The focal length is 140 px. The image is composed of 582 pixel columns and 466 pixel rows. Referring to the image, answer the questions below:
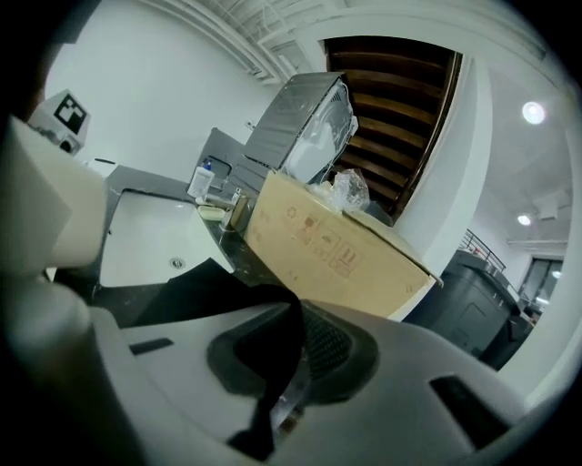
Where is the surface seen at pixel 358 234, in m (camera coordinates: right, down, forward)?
(0.129, 0.007, 0.265)

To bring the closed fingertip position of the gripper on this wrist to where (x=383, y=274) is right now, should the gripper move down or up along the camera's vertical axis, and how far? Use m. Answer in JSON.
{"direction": "down", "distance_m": 0.035}

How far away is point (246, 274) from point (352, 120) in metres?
1.361

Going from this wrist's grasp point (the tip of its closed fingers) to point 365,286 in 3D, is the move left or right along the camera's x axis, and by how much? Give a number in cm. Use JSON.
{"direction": "right", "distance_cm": 15.8}

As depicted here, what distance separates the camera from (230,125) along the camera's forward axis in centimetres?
173.5

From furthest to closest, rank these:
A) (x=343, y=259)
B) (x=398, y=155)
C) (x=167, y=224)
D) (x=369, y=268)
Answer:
(x=398, y=155)
(x=167, y=224)
(x=343, y=259)
(x=369, y=268)

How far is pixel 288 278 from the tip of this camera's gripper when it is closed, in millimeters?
292

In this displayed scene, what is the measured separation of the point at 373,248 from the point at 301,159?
71.1 cm

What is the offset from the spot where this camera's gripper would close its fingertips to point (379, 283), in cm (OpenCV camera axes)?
(18.2, 5.7, 14.2)

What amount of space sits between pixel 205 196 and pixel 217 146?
2.014 meters

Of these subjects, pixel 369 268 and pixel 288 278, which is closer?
pixel 369 268

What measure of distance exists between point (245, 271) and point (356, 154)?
2152 mm

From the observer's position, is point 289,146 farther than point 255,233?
Yes

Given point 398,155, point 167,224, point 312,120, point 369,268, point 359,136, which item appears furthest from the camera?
point 359,136

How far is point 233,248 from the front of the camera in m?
0.423

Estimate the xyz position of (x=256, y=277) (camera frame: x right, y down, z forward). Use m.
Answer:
(-0.108, 0.130, 0.365)

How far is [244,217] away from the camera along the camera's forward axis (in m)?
0.504

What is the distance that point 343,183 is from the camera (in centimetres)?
45.3

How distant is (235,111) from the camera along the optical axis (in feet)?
5.451

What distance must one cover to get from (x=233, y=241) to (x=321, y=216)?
1.064 feet

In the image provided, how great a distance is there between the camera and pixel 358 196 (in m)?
0.422

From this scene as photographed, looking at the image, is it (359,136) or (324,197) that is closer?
(324,197)

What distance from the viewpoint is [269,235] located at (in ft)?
1.385

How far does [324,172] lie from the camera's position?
102.2 cm

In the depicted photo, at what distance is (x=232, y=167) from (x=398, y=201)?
263.0 centimetres

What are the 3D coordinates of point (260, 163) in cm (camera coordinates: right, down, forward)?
(-23.2, -44.8, 83.9)

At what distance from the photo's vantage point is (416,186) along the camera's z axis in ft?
5.424
